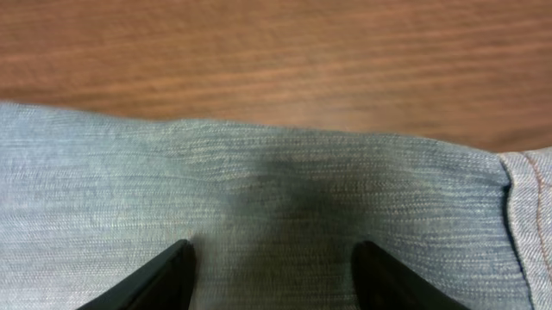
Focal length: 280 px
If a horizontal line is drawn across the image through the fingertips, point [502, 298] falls below it.
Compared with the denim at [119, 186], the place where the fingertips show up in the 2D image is lower.
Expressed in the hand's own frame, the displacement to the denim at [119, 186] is 6.2 cm left, 1.3 cm up and 2.4 cm forward.
